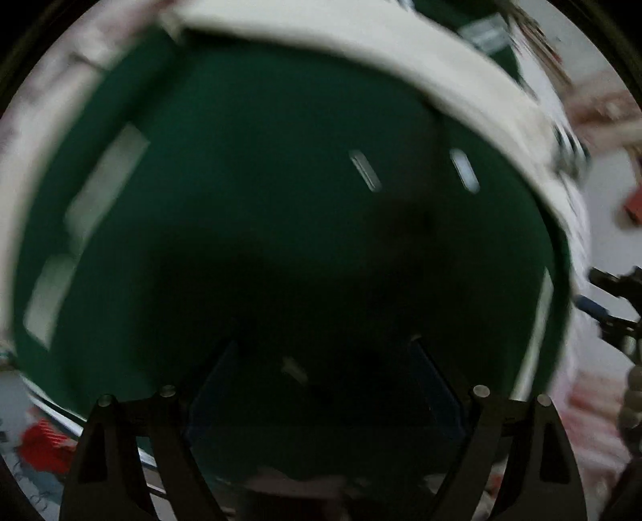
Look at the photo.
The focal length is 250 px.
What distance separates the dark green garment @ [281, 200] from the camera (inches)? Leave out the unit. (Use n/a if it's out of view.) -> 5.2
